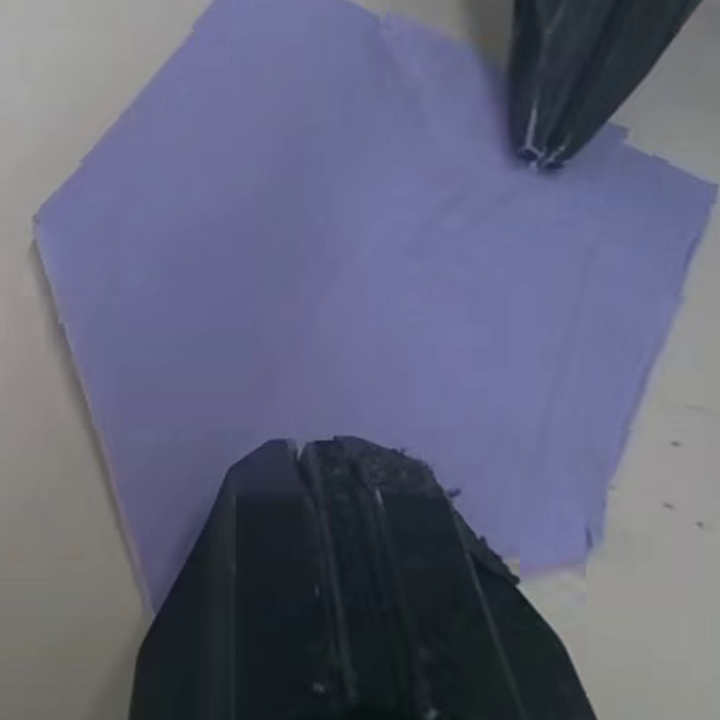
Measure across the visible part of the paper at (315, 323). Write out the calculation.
Actual size ≈ 8.1 cm
Opposite edges: (37, 230), (627, 427)
Apparent size = sqrt((627 - 37)^2 + (427 - 230)^2) = 622 px
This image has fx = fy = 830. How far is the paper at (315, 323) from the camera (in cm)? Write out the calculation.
Depth = focal length * actual size / apparent size = 830 * 8.1 / 622 = 10.8 cm
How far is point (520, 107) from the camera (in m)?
0.13
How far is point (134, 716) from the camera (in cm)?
6.5
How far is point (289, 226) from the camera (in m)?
0.11
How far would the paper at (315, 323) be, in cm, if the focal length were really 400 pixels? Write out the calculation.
Depth = focal length * actual size / apparent size = 400 * 8.1 / 622 = 5.2 cm
